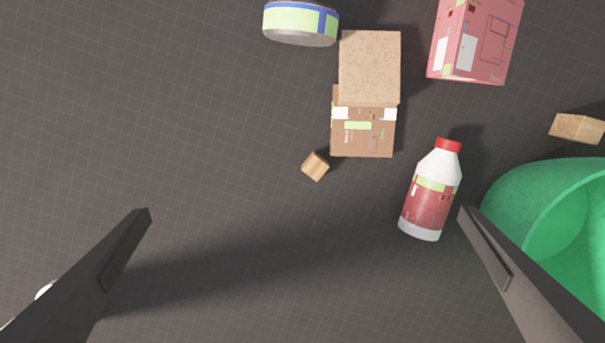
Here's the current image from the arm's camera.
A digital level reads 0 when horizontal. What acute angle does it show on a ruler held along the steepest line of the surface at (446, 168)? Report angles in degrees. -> 31
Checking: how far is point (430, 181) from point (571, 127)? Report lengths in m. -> 0.190
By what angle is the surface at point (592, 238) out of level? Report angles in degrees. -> 72
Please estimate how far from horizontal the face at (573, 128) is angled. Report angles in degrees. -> 90
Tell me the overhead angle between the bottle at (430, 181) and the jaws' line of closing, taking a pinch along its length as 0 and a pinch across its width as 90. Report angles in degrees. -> 76
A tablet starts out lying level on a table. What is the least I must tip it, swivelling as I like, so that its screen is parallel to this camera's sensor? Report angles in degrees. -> 14
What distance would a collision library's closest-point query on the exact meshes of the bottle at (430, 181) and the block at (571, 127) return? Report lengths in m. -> 0.131
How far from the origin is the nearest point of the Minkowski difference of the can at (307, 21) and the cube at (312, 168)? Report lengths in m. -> 0.135
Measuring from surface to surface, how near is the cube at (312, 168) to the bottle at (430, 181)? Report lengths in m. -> 0.114
